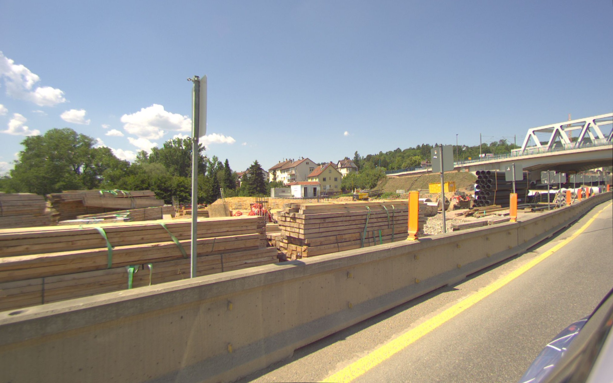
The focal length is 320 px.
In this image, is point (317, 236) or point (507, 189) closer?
point (317, 236)

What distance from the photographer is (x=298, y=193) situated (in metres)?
73.4

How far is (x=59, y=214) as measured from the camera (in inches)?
418

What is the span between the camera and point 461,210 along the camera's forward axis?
72.6 ft

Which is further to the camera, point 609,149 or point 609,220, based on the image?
point 609,149

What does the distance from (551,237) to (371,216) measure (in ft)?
21.2

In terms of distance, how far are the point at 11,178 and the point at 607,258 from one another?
347 ft

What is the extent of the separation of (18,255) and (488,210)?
22148 millimetres

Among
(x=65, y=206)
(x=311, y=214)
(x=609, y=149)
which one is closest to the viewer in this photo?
(x=311, y=214)

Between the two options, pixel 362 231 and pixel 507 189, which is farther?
pixel 507 189

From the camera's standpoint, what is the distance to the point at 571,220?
13.8 m

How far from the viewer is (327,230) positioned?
8.13 meters

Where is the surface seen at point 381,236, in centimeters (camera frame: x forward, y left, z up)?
(927, -232, -136)

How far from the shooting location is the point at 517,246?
7.73 metres

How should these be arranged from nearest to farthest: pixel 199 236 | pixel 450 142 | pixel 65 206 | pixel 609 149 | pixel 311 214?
pixel 199 236, pixel 450 142, pixel 311 214, pixel 65 206, pixel 609 149

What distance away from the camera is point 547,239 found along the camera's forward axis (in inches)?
391

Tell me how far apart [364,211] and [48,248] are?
692 centimetres

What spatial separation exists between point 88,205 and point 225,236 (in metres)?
8.04

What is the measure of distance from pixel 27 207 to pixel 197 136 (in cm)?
888

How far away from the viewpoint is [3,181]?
79.0 meters

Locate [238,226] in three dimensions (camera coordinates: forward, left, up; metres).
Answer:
(6.36, 1.28, -0.75)

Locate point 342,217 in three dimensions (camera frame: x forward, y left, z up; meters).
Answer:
(8.40, -1.06, -0.75)

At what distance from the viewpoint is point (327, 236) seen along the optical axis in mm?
8078
